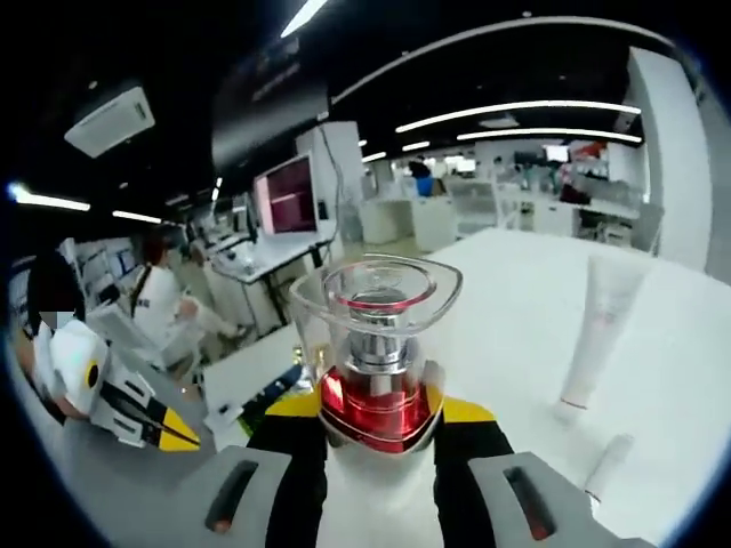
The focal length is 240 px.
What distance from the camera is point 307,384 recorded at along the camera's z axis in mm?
330

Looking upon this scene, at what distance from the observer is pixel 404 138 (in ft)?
13.724

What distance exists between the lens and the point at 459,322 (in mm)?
415

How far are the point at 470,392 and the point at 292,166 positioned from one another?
0.684 meters

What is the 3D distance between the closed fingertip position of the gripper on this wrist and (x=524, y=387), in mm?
227

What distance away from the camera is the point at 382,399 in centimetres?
7.1

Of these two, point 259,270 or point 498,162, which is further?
point 498,162

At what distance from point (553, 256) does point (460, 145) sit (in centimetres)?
426.7

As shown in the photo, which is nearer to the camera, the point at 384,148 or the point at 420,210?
the point at 420,210

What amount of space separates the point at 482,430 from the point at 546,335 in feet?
1.156

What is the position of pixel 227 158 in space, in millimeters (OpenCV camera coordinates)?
(-527, -442, 628)

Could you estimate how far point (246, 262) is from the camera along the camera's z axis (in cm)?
59.3

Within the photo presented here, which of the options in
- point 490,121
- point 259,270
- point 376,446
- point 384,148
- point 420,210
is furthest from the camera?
point 384,148

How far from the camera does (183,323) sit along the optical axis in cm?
100.9

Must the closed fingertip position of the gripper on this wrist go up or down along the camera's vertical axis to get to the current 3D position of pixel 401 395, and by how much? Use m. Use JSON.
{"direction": "up", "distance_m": 0.020}

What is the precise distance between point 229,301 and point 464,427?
1.801 metres

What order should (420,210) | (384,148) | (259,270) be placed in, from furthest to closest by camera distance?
(384,148)
(420,210)
(259,270)

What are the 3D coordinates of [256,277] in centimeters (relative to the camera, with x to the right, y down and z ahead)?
(-28.2, -1.7, 50.0)

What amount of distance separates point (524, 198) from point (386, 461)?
8.597ft

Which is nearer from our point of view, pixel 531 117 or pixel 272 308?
pixel 272 308

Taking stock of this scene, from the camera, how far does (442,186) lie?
2676 millimetres

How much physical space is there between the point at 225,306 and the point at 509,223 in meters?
2.314

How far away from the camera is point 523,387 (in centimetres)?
25.2

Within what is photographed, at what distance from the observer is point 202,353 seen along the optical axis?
3.599 feet

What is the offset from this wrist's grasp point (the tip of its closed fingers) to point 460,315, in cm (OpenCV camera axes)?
(14.0, 0.1, 30.6)

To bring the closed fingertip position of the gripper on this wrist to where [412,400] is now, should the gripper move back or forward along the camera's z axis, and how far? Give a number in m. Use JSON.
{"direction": "back", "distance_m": 0.054}

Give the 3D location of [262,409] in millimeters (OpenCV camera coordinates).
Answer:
(-171, 180, 288)
